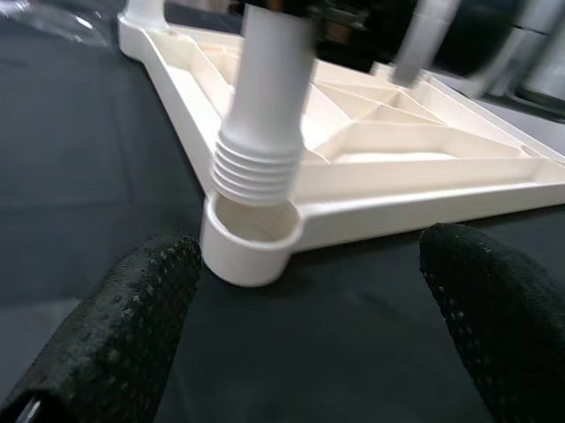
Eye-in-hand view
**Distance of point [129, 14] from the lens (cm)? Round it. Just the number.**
36

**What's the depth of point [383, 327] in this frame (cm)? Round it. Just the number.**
20

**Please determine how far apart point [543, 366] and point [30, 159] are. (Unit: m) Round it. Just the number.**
0.26

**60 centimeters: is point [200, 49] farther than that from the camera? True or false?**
False.

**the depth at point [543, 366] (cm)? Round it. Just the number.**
6

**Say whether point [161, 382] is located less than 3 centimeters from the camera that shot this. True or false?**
False.

